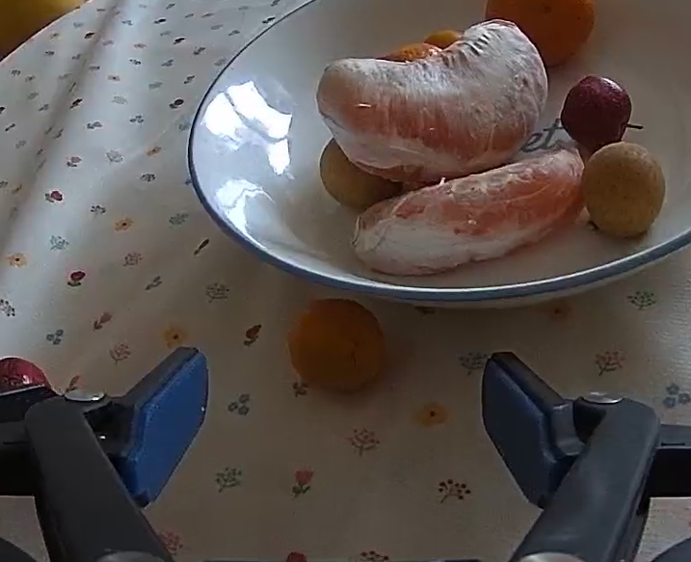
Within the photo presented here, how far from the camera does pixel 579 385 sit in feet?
0.592

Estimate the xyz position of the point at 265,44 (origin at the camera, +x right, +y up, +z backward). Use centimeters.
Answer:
(-3.3, 9.6, -28.1)

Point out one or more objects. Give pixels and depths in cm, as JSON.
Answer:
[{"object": "loose small orange", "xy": [337, 345], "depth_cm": 18.7}]

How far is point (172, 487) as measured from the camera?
0.187m

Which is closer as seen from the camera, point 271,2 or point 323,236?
point 323,236

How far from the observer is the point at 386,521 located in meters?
0.168

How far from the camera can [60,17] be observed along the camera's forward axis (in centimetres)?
45.6

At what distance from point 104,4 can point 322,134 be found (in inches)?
11.66

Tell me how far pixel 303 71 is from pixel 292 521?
183 millimetres

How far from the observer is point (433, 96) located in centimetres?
21.1

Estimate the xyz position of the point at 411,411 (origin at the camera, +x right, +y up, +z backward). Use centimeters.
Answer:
(1.7, -3.5, -18.8)

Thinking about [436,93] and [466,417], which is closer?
[466,417]

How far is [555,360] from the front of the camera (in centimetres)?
18.7

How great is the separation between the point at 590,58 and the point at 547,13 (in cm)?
2.7

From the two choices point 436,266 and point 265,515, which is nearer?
point 265,515

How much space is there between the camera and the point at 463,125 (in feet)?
0.709

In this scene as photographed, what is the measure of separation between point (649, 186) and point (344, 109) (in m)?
0.090

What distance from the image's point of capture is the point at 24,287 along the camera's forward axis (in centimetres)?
25.3
